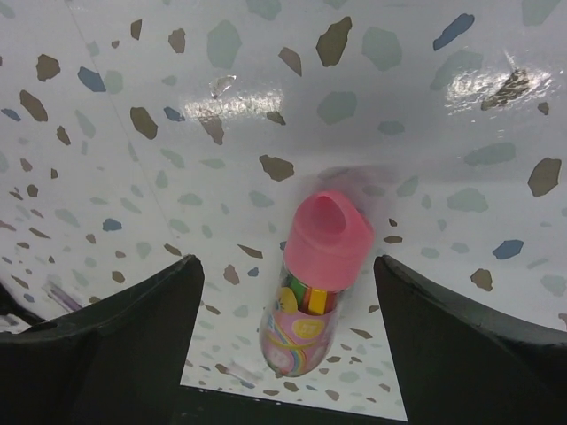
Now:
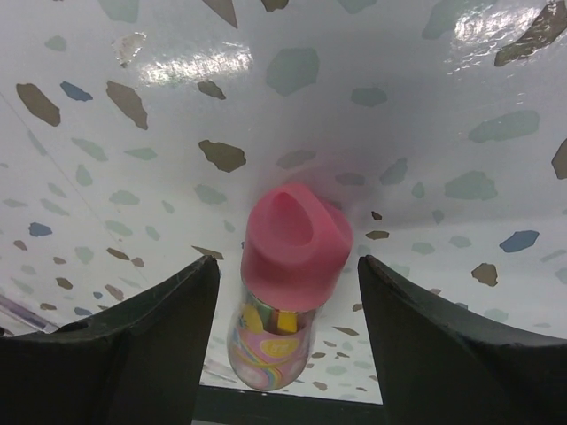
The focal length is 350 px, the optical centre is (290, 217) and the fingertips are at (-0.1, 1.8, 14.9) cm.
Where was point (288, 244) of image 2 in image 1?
[327, 232]
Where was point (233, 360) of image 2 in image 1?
[264, 346]
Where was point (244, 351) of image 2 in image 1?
[276, 333]
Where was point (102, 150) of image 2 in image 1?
[182, 160]
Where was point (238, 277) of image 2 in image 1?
[277, 270]
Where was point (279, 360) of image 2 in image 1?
[306, 342]
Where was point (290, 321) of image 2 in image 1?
[320, 302]
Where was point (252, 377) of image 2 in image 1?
[280, 360]
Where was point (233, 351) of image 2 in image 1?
[266, 337]
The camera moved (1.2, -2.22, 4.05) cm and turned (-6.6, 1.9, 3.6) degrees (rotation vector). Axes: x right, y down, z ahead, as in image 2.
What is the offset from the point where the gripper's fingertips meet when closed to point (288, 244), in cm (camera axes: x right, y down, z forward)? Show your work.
Same point in image 1: (327, 232)
Lens distortion: small
With the camera's turn undone = (327, 232) rotated by (6.6, -1.9, -3.6) degrees = (315, 190)
Parallax in y = 190 − 244 = -54 px
Pixels from centre = 190 − 217 = -27 px
Depth = (focal length × move down − pixels from centre × move ahead) ÷ parallax = (350 × (-2.22) − (-27) × 4.05) ÷ (-54) = (-777 − (-109.35)) ÷ (-54) = -667.65 ÷ (-54) = 12.4 cm
Right of the camera = (x − centre x) × depth ÷ focal length = (288 − 290) × 12.4 ÷ 350 = -0.1 cm
Down from the camera = (y − centre y) × depth ÷ focal length = (244 − 217) × 12.4 ÷ 350 = 1.0 cm
Offset = (right, down, depth) − fingertips = (-0.1, 1.0, 12.4) − (-0.1, 1.8, 14.9) = (0.0, -0.8, -2.5) cm
Between the fingers? no
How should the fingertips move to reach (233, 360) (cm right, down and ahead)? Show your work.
Same point in image 1: (264, 346)
Lens distortion: small
With the camera's turn undone = (264, 346) rotated by (6.6, -1.9, -3.6) degrees = (260, 304)
Parallax in y = 304 − 360 = -56 px
Pixels from centre = 304 − 217 = 87 px
Depth = (focal length × move down − pixels from centre × move ahead) ÷ parallax = (350 × (-2.22) − 87 × 4.05) ÷ (-56) = (-777 − 352.35) ÷ (-56) = -1129.35 ÷ (-56) = 20.2 cm
Right of the camera = (x − centre x) × depth ÷ focal length = (233 − 290) × 20.2 ÷ 350 = -3.3 cm
Down from the camera = (y − centre y) × depth ÷ focal length = (360 − 217) × 20.2 ÷ 350 = 8.3 cm
Offset = (right, down, depth) − fingertips = (-3.3, 8.3, 20.2) − (-0.1, 1.8, 14.9) = (-3.2, 6.5, 5.3) cm
Between the fingers? no
